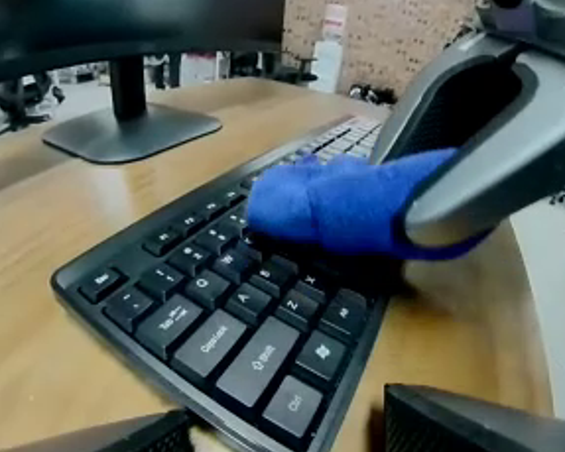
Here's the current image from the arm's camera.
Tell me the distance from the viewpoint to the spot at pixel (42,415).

I'd estimate 86 millimeters.

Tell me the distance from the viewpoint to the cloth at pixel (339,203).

I'd estimate 120 millimeters.

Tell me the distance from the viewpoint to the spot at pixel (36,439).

I'd estimate 77 millimeters.

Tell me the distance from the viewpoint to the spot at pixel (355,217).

I'd estimate 118 millimeters.

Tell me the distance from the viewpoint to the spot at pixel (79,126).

I'd estimate 328 millimeters.

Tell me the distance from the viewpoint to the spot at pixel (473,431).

I'd estimate 60 millimeters.

